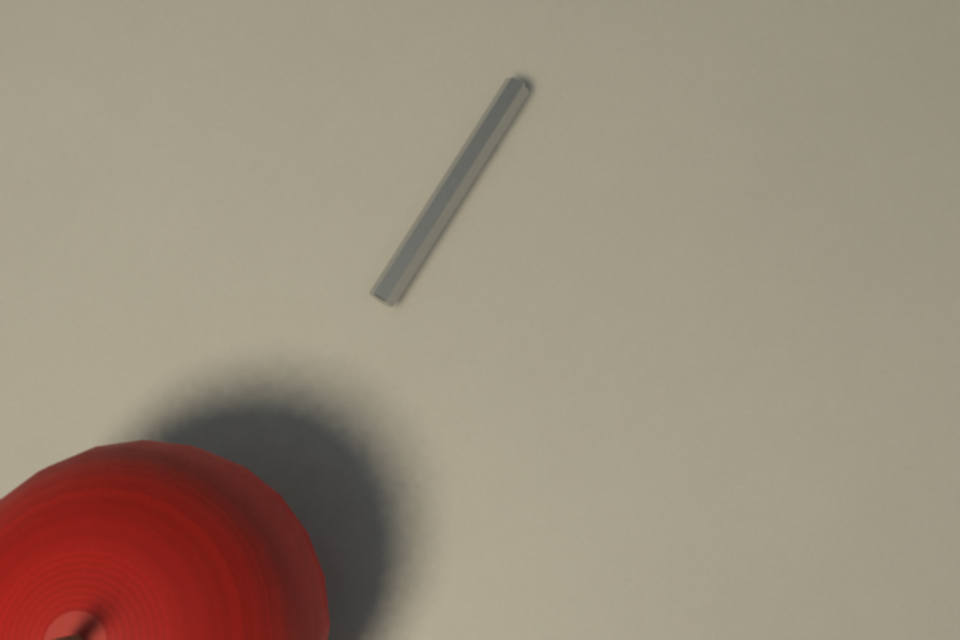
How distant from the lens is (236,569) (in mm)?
161

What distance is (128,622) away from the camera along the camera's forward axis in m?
0.15

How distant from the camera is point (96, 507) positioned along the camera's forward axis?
0.16m

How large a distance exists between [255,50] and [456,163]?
5.2cm

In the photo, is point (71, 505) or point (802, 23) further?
point (802, 23)

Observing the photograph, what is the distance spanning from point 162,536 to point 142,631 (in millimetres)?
14

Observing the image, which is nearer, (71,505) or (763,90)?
(71,505)

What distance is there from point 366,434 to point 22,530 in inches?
2.80

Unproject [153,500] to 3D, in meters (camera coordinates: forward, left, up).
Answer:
(0.163, 0.049, -0.027)

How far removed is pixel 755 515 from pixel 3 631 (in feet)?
0.44

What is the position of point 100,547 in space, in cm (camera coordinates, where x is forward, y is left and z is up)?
(15.6, 5.5, -3.3)

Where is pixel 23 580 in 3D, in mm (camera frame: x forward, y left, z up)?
(155, 65, -37)

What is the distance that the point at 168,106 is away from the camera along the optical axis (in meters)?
0.23

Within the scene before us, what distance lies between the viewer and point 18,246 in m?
0.22

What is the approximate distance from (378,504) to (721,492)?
2.64 inches

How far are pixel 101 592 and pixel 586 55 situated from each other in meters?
0.14

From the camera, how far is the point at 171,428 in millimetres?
215

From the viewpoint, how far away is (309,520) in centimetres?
21.1

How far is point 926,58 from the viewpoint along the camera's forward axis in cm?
22.8

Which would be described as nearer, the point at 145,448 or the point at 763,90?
the point at 145,448

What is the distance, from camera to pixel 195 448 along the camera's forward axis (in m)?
0.18
